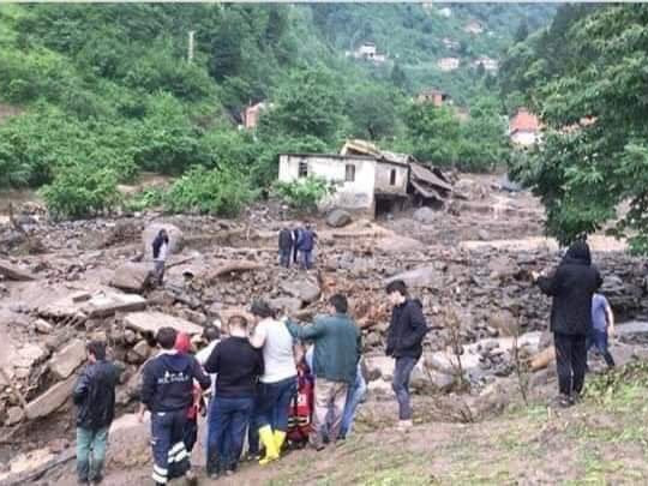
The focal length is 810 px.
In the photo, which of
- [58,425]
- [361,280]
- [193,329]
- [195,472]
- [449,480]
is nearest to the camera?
[449,480]

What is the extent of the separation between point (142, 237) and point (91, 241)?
5.56ft

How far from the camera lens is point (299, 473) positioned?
7.74 metres

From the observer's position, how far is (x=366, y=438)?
27.7 feet

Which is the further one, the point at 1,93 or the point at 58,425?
the point at 1,93

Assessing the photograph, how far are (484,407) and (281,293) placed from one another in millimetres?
9847

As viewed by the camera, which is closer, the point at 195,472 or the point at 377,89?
the point at 195,472

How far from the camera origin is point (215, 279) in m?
20.3

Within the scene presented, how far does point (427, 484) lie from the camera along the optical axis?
251 inches

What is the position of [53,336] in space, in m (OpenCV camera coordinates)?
(-5.02, 1.74, 14.84)

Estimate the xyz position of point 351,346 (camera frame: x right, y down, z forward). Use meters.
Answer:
(0.28, 1.06, 8.26)

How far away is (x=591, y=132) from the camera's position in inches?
735

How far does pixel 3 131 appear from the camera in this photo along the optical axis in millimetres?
37195

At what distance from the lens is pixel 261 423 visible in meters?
8.29

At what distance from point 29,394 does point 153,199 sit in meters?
22.0

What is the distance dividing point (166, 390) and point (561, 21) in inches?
2879

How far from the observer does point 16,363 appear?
45.3 feet

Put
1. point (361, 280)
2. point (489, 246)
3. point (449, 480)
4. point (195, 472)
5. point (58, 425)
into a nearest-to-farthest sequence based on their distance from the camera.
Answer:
point (449, 480) < point (195, 472) < point (58, 425) < point (361, 280) < point (489, 246)

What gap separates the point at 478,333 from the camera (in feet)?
62.3

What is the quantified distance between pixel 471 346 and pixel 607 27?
742 cm

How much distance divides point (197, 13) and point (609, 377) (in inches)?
2400

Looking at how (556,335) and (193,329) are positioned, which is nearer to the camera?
(556,335)

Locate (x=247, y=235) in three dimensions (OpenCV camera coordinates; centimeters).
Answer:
(-291, -27, 3071)
